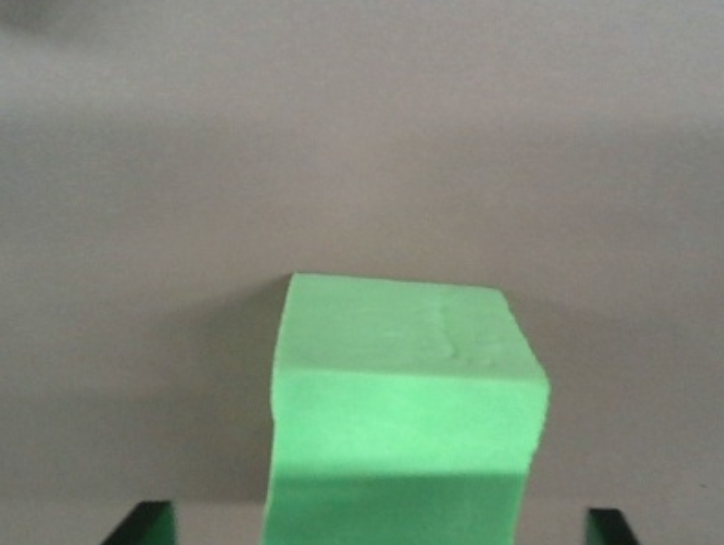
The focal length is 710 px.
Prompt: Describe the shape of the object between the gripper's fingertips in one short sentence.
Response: It is a roughly box-shaped block with flat faces.

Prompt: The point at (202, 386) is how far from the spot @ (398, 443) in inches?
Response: ~3.8 inches

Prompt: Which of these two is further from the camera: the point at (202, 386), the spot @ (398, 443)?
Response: the point at (202, 386)

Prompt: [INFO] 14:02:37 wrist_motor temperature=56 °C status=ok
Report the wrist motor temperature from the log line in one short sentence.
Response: The wrist motor temperature is 56 °C.

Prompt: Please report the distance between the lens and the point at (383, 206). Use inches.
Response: ~7.5 inches

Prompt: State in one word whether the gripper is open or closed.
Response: Open

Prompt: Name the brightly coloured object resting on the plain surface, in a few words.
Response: A green block

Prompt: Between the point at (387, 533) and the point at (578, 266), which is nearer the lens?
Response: the point at (387, 533)

